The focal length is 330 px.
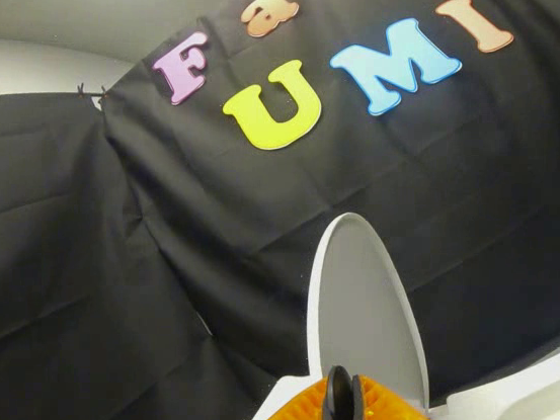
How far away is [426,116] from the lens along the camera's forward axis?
91.9 centimetres

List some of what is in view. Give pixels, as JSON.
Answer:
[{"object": "black cloth wall", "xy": [19, 268]}, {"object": "toilet lid", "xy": [362, 300]}]

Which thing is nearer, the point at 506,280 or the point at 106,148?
the point at 506,280

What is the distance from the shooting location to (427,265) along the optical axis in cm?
93.9

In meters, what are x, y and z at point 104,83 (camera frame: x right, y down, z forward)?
(-1.106, -0.893, 1.689)

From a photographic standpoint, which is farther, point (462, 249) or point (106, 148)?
point (106, 148)

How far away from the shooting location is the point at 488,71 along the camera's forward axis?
2.807ft

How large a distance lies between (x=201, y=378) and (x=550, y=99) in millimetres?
1591

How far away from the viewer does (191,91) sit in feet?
3.710

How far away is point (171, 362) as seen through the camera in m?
0.899

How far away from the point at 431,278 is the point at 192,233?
80.6cm

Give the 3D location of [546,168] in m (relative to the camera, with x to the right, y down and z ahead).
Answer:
(0.847, -0.185, 0.820)

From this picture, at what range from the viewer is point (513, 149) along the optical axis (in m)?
0.849

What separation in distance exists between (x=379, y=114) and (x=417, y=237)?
1.485 feet

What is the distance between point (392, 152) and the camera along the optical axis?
0.953 metres

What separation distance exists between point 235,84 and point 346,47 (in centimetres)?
40.0

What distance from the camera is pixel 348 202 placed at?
990 millimetres
